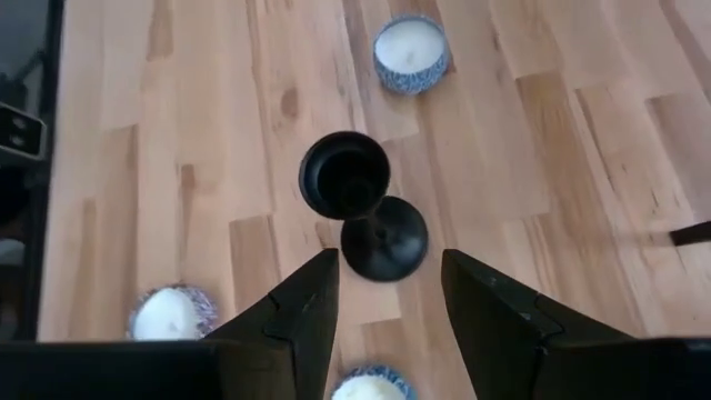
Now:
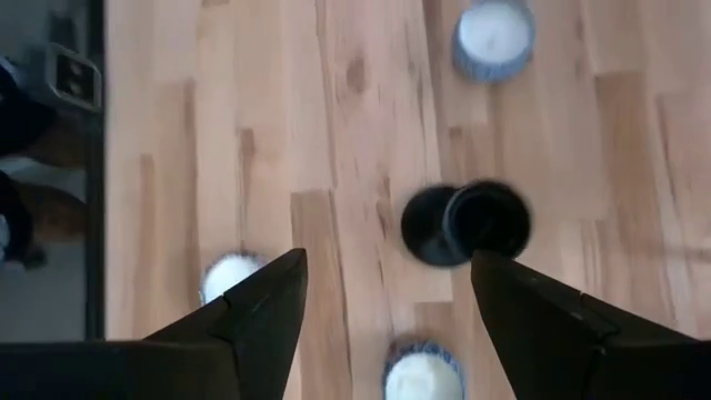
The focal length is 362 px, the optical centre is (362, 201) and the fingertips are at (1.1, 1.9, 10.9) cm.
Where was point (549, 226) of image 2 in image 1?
[493, 227]
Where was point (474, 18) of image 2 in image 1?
[392, 37]
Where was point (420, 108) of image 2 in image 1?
[352, 126]
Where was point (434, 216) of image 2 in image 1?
[373, 228]
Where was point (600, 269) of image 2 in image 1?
[551, 264]
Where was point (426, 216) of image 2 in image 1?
[364, 230]
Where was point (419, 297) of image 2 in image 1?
[365, 317]
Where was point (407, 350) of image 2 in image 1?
[349, 374]
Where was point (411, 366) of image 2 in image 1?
[357, 391]
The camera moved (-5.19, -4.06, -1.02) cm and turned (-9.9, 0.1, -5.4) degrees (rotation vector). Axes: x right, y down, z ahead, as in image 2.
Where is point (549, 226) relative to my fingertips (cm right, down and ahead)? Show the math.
Same point in image 1: (493, 227)
Lens distortion: small
With the camera's turn undone = (493, 227) rotated by (9.9, -0.1, 5.4) degrees = (492, 177)
Disparity in x = 492 - 549 = -57 px
Pixels from centre = 492 - 362 = 130 px
Depth = (focal length * move right - pixels from centre * move ahead) / disparity = (362 * (-5.19) - 130 * (-1.02)) / (-57) = (-1878.78 - (-132.6)) / (-57) = -1746.18 / (-57) = 30.6 cm
Right of the camera = (x - centre x) * depth / focal length = (549 - 362) * 30.6 / 362 = 15.8 cm
Down from the camera = (y - centre y) * depth / focal length = (226 - 201) * 30.6 / 362 = 2.1 cm
From the fingertips = (right, down, depth) - fingertips = (15.8, 2.1, 30.6) - (1.1, 1.9, 10.9) = (14.7, 0.2, 19.7) cm
Would the fingertips close on that exact spot? no
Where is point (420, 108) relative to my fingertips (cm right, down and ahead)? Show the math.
Same point in image 1: (352, 126)
Lens distortion: small
With the camera's turn undone = (352, 126) rotated by (9.9, -0.1, 5.4) degrees = (361, 57)
Disparity in x = 361 - 420 = -59 px
Pixels from centre = 361 - 362 = -1 px
Depth = (focal length * move right - pixels from centre * move ahead) / disparity = (362 * (-5.19) - (-1) * (-1.02)) / (-59) = (-1878.78 - 1.02) / (-59) = -1879.8 / (-59) = 31.9 cm
Right of the camera = (x - centre x) * depth / focal length = (420 - 362) * 31.9 / 362 = 5.1 cm
Down from the camera = (y - centre y) * depth / focal length = (108 - 201) * 31.9 / 362 = -8.2 cm
From the fingertips = (right, down, depth) - fingertips = (5.1, -8.2, 31.9) - (1.1, 1.9, 10.9) = (4.0, -10.1, 21.0) cm
Would the fingertips close on that exact spot? no
